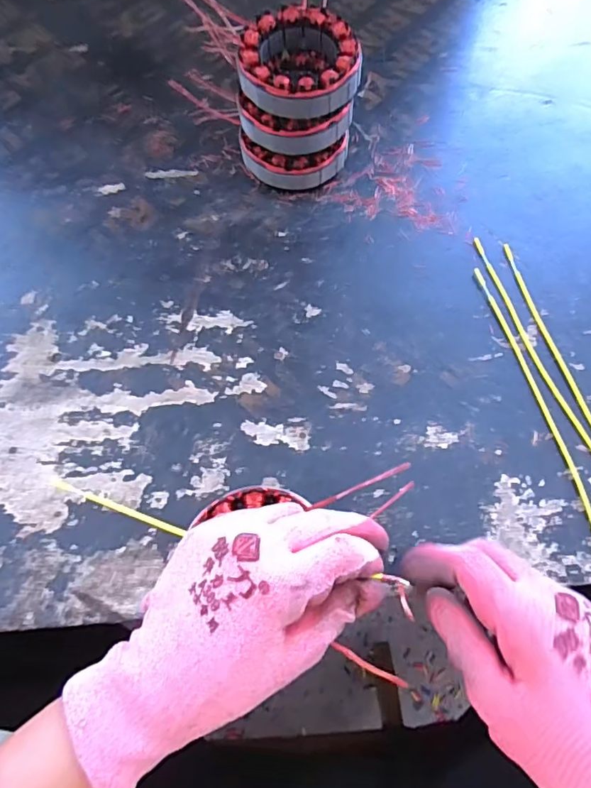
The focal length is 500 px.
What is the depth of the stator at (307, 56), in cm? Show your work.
Endpoints: (237, 62), (362, 62)
Real span ≈ 9.1 cm
Span in pixels = 362 - 237 = 125 px
Distance = focal length × real span / span in pixels = 500 × 9.1 / 125 = 36.4 cm
